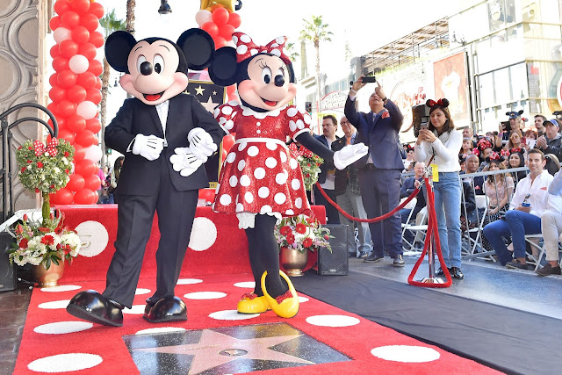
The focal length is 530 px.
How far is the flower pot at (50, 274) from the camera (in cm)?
429.3
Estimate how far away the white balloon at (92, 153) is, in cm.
706.1
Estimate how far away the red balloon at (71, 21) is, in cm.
694.9
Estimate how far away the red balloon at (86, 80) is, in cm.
702.3
